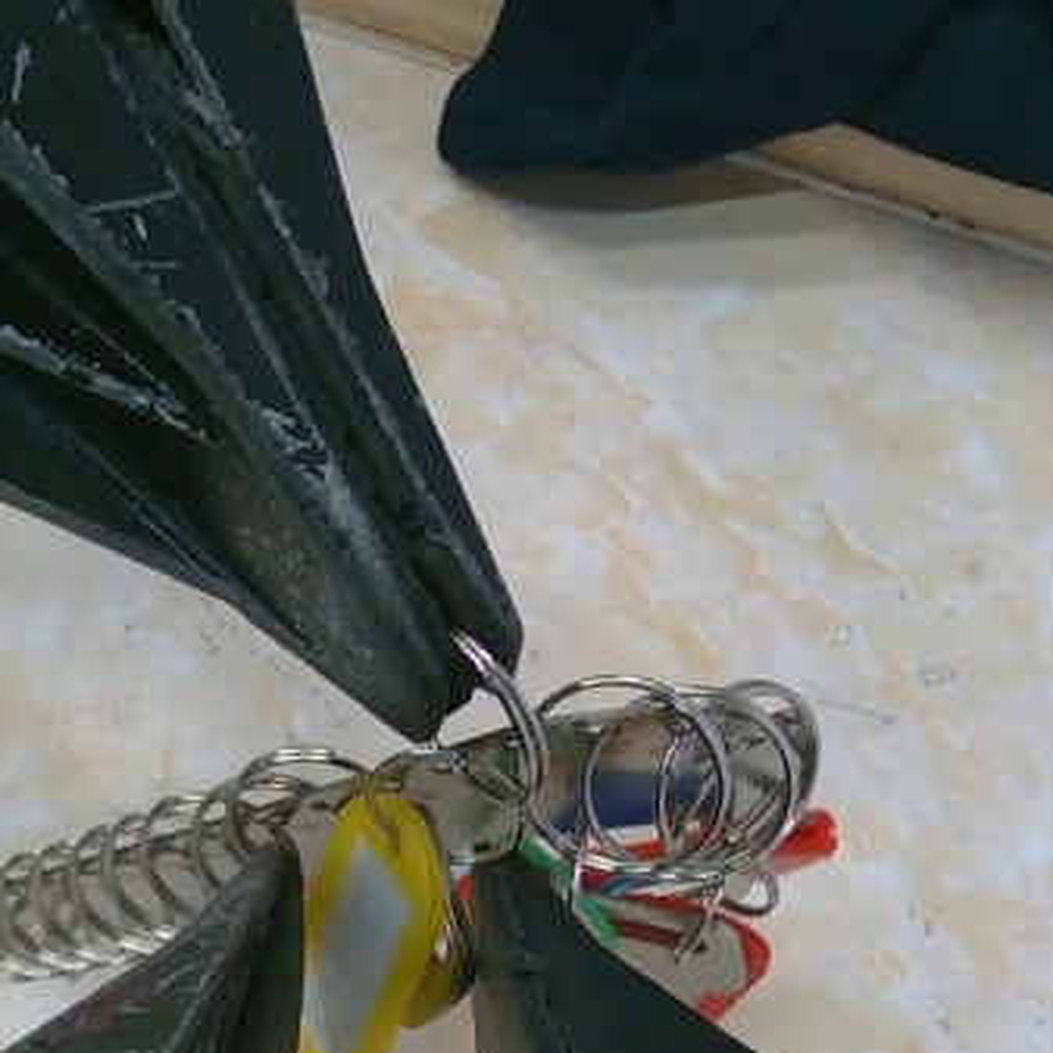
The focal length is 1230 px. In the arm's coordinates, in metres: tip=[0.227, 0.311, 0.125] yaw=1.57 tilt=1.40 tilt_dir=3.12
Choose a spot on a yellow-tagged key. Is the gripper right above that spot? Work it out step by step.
Yellow-tagged key: at (354, 957)
Spot straight below the gripper: (394, 876)
Error right in the picture: about -0.004 m
Error up in the picture: about -0.009 m
Picture right, in the arm's axes = (cos(yaw), sin(yaw)) = (cos(1.57), sin(1.57)) = (0.001, 1.000)
Picture up, in the arm's axes = (-sin(yaw), cos(yaw)) = (-1.000, 0.001)
Move = error right * picture right + error up * picture up = -0.004 * (0.001, 1.000) + (-0.009) * (-1.000, 0.001) = (0.009, -0.004) m
Target = tip + move = (0.227, 0.311) + (0.009, -0.004) = (0.236, 0.307) m
Length of the move = sqrt(0.009^2 + (-0.004)^2) = 0.010 m
Lined up (within 0.02 m)? 0.010 < 0.02, so yes
